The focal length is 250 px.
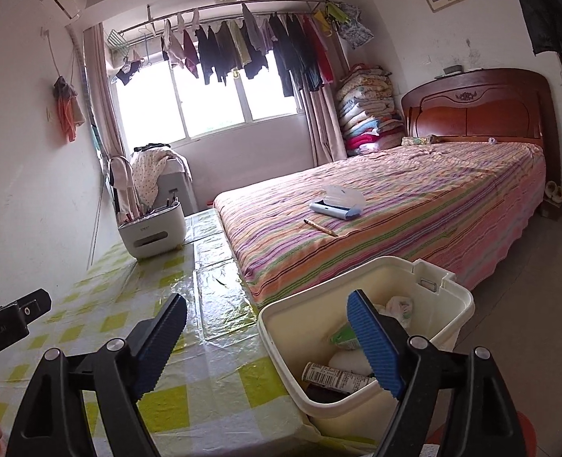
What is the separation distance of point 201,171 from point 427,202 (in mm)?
2609

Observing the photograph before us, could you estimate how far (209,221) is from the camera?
0.935 metres

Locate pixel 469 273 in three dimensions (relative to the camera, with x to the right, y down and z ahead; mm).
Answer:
(595, 140, 598)

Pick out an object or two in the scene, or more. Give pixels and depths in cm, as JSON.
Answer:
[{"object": "green-and-white wrapper", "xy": [343, 335], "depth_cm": 30.7}, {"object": "barcode", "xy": [332, 379], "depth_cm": 26.2}, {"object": "crumpled pale bag", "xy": [399, 307], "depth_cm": 29.3}]

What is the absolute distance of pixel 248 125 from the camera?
9.180ft

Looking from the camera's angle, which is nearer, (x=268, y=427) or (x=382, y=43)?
(x=268, y=427)

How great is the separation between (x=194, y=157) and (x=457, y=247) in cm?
273.5

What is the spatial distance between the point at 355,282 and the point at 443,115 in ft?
7.481

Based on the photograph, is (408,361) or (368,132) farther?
(368,132)

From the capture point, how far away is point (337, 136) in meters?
2.786

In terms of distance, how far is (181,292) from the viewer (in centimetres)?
40.5

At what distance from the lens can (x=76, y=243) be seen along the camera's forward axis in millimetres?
944

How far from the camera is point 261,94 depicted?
2797 millimetres

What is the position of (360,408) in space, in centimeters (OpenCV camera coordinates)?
(6.8, 14.7, 15.6)

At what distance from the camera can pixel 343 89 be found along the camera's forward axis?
2628mm

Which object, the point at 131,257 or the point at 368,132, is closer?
the point at 131,257

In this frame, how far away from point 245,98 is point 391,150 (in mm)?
1873

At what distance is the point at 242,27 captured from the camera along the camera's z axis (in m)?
1.869
